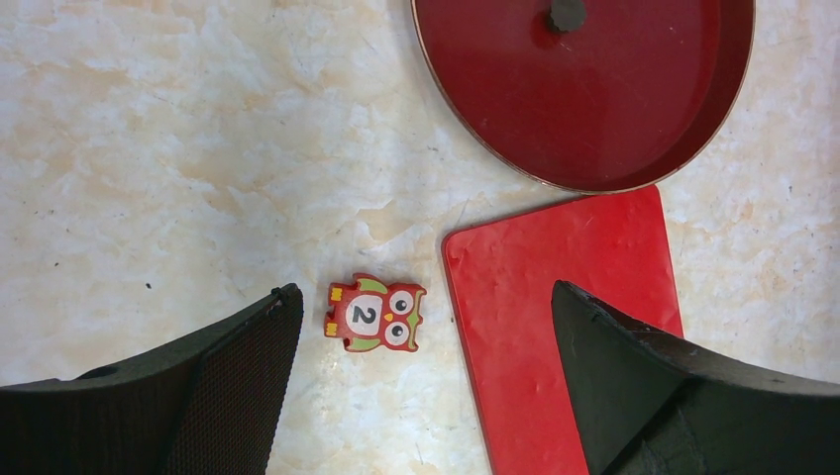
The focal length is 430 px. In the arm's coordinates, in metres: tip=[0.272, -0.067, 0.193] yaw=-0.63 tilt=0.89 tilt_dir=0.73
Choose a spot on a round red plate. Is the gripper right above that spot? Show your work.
Round red plate: pixel (596, 103)
Spot straight below the gripper: (367, 261)
Error right in the picture ≈ 0.189 m
Error up in the picture ≈ 0.131 m
Picture right, in the arm's axes = (cos(yaw), sin(yaw)) = (cos(-0.63), sin(-0.63)) = (0.808, -0.589)
Picture up, in the arm's axes = (-sin(yaw), cos(yaw)) = (0.589, 0.808)
Move = error right × picture right + error up × picture up = 0.189 × (0.808, -0.589) + 0.131 × (0.589, 0.808) = (0.230, -0.005) m
Goal = tip + move = (0.272, -0.067) + (0.230, -0.005) = (0.502, -0.072) m
Distance to move = √(0.230² + (-0.005)²) = 0.230 m
Lined up (within 0.02 m)? 0.230 ≥ 0.02, so no
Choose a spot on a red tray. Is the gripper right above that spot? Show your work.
Red tray: pixel (590, 241)
Spot straight below the gripper: (367, 261)
Error right in the picture ≈ 0.185 m
Error up in the picture ≈ 0.014 m
Picture right, in the arm's axes = (cos(yaw), sin(yaw)) = (cos(-0.63), sin(-0.63)) = (0.808, -0.589)
Picture up, in the arm's axes = (-sin(yaw), cos(yaw)) = (0.589, 0.808)
Move = error right × picture right + error up × picture up = 0.185 × (0.808, -0.589) + 0.014 × (0.589, 0.808) = (0.158, -0.098) m
Goal = tip + move = (0.272, -0.067) + (0.158, -0.098) = (0.430, -0.165) m
Distance to move = √(0.158² + (-0.098)²) = 0.186 m
Lined up (within 0.02 m)? 0.186 ≥ 0.02, so no
